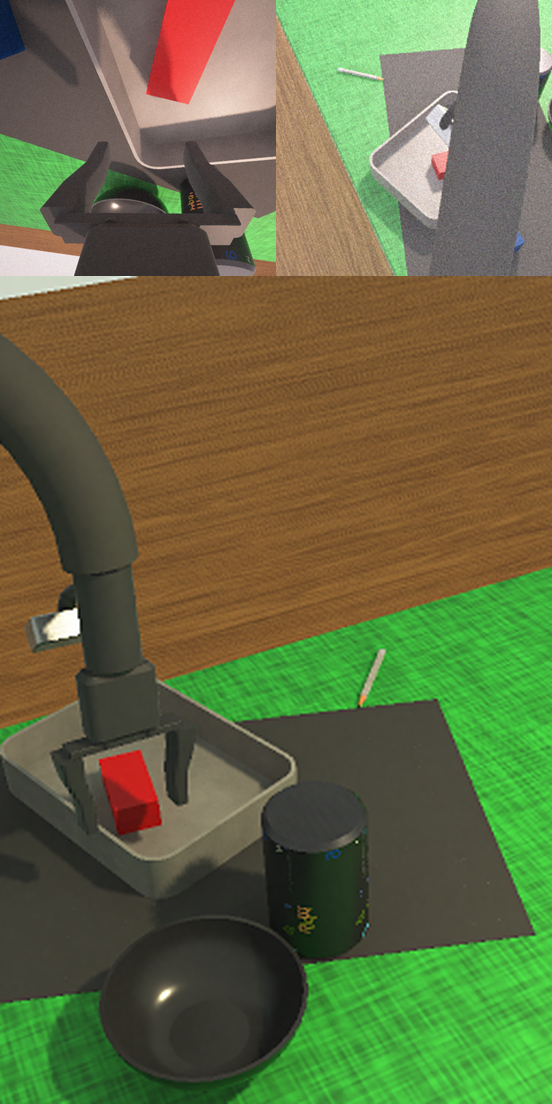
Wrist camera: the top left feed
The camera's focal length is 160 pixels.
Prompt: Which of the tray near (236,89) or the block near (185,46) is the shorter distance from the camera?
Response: I'd say the block.

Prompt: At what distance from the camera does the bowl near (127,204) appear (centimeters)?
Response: Looks like 32.2 cm.

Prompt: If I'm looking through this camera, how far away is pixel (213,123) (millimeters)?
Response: 175 mm or so.

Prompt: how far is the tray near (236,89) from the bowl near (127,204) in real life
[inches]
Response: Around 10.7 in, point to point.

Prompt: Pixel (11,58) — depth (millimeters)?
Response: That's 161 mm.

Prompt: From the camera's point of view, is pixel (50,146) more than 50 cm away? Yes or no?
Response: No.

